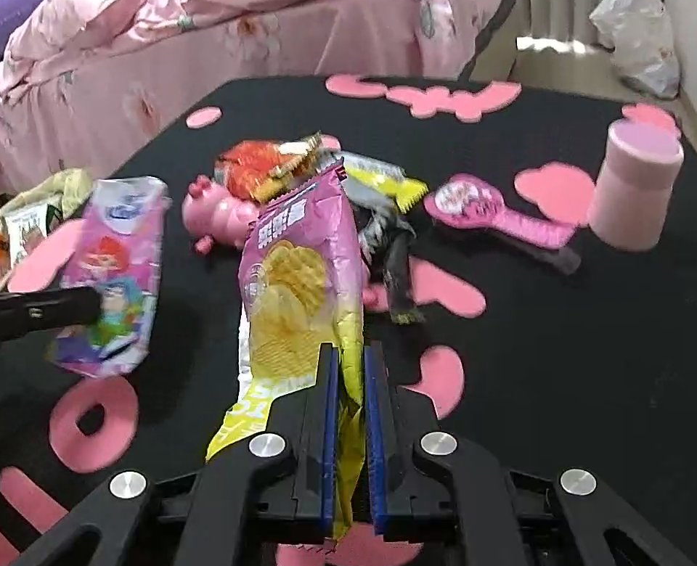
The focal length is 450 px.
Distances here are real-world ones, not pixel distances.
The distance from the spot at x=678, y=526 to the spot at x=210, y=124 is 488mm.
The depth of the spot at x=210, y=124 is 428mm.
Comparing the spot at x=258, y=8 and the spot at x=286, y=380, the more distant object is the spot at x=258, y=8.
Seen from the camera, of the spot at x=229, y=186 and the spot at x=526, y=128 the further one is the spot at x=526, y=128.
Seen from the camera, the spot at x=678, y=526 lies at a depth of 127mm.
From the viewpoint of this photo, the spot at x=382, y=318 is 231mm away.
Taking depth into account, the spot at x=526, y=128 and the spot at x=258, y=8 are 396mm apart.
